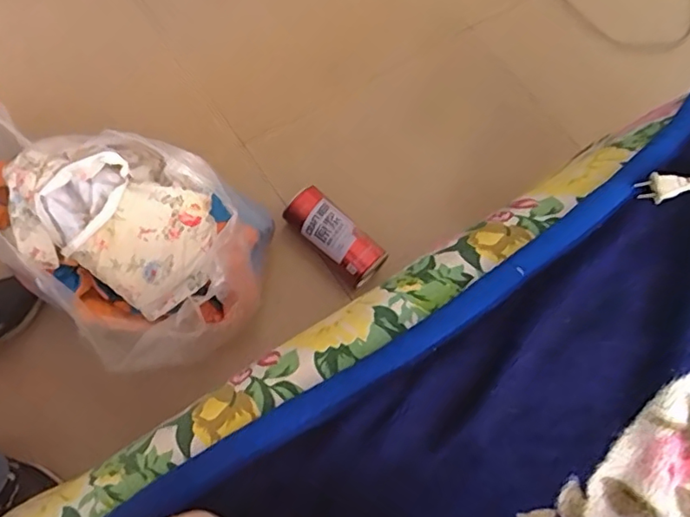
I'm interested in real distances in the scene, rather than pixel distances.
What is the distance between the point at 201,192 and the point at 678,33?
0.938m

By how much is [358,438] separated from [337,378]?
0.053m

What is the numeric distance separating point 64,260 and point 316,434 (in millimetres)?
542

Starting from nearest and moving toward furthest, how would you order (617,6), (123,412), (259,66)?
1. (123,412)
2. (617,6)
3. (259,66)

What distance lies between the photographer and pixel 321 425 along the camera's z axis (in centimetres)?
44.4

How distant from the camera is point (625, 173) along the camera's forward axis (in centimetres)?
54.1

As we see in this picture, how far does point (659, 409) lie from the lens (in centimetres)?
44.5

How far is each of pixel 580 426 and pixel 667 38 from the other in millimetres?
957

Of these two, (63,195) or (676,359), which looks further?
(63,195)

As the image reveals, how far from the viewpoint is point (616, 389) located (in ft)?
1.521

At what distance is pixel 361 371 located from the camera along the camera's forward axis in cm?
46.9

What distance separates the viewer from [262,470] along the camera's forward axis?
0.419 meters

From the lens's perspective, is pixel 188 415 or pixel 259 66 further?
pixel 259 66

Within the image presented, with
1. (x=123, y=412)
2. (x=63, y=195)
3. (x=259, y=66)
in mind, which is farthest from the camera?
(x=259, y=66)

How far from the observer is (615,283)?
48.5cm

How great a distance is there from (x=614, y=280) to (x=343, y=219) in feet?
1.881

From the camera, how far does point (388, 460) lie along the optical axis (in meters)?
0.430

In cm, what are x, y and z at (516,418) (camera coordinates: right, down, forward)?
(13.2, 12.4, 45.0)

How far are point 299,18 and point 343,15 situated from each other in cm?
43.9

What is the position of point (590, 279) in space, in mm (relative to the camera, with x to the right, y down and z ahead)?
(202, 18, 485)

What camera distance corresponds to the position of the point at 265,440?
440mm

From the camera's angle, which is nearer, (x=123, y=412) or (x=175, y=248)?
(x=175, y=248)

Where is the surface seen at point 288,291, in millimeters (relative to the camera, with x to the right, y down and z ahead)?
(-109, 62, 1074)
